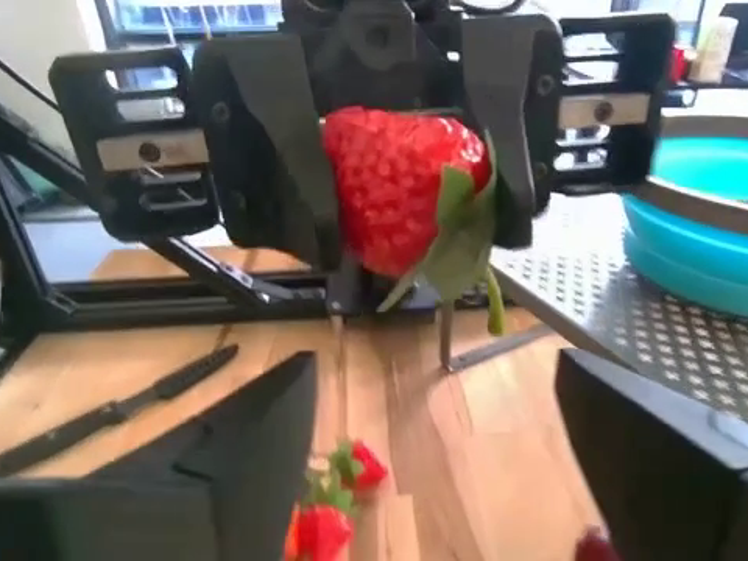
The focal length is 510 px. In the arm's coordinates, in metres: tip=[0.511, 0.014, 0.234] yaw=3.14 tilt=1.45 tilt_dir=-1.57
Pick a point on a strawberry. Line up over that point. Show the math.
Strawberry: at (402, 169)
Where the gripper would land: (446, 365)
Gap right in the picture ~ -0.008 m
Gap up in the picture ~ 0.003 m
Picture right, in the arm's axes = (cos(yaw), sin(yaw)) = (cos(3.14), sin(3.14)) = (-1.000, 0.002)
Picture up, in the arm's axes = (-sin(yaw), cos(yaw)) = (-0.002, -1.000)
Move = gap right * picture right + gap up * picture up = -0.008 * (-1.000, 0.002) + 0.003 * (-0.002, -1.000) = (0.008, -0.003) m
Goal = tip + move = (0.511, 0.014) + (0.008, -0.003) = (0.519, 0.011) m
Distance to move = sqrt(0.008**2 + (-0.003)**2) = 0.009 m
Lined up before the move (within 0.02 m)? 0.009 < 0.02, so yes
